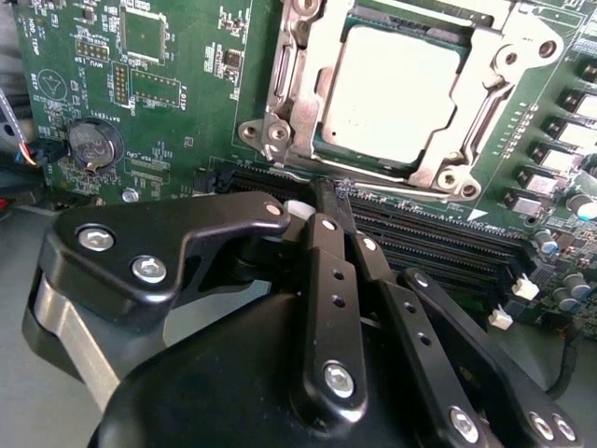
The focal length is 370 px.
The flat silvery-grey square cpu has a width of 4.3 centimetres.
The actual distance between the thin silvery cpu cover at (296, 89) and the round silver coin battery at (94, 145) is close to 9.2 centimetres.
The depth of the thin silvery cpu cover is 13.4 centimetres.
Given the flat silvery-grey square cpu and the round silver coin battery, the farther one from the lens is the round silver coin battery.
